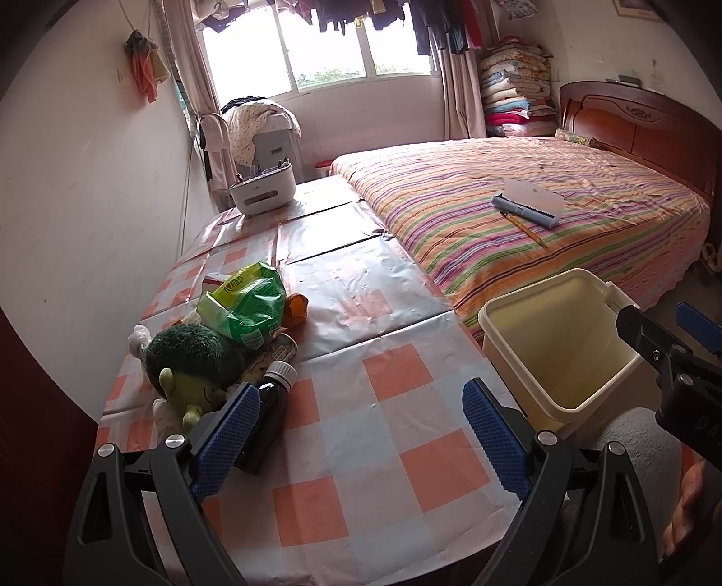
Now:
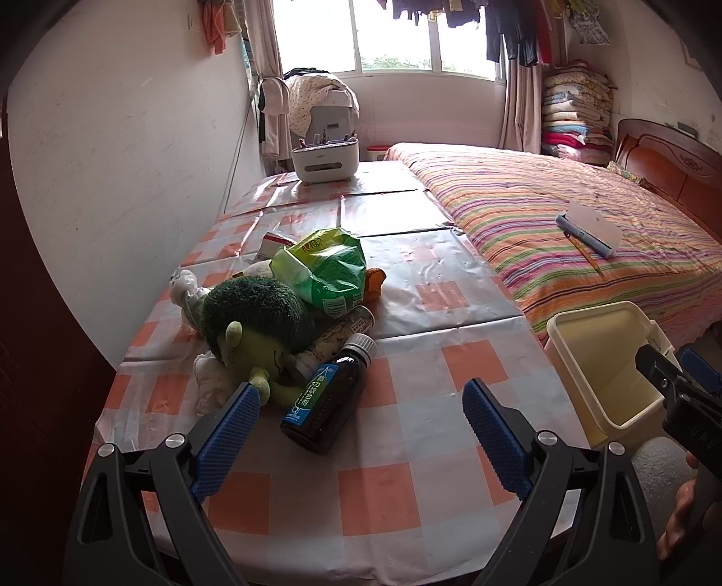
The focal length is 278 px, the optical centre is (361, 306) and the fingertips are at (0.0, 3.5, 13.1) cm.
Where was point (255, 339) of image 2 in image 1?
[186, 381]
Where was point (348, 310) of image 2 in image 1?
[267, 340]
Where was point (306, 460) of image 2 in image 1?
[245, 481]
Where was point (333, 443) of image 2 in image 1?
[261, 465]
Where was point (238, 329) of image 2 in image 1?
[168, 374]
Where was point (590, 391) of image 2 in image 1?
[531, 377]
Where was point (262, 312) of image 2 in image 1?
[186, 357]
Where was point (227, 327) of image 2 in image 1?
[160, 374]
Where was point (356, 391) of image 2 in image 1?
[275, 415]
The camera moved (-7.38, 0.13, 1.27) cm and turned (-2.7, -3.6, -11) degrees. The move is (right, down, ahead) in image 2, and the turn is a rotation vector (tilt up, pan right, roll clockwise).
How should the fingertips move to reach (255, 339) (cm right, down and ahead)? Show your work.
Same point in image 1: (186, 381)
Lens distortion: too large to triangulate
Depth ≈ 21.6 cm
Right of the camera ≈ -8.7 cm
Down from the camera ≈ 2.7 cm
Offset = (right, down, depth) − fingertips = (-8.7, 2.7, 21.6) − (0.0, 3.5, 13.1) = (-8.7, -0.8, 8.5) cm
Is that point where the fingertips would close? no
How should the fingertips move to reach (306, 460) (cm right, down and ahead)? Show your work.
Same point in image 1: (245, 481)
Lens distortion: too large to triangulate
Depth ≈ 19.9 cm
Right of the camera ≈ -4.5 cm
Down from the camera ≈ 12.6 cm
Offset = (right, down, depth) − fingertips = (-4.5, 12.6, 19.9) − (0.0, 3.5, 13.1) = (-4.5, 9.1, 6.8) cm
Is that point where the fingertips would close? no
